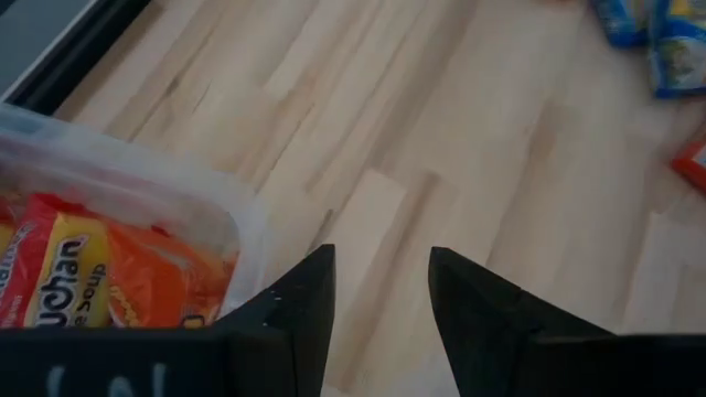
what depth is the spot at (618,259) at 0.346 m
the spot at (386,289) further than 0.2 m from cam Yep
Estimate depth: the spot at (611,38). 0.399 m
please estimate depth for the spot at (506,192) 0.344 m
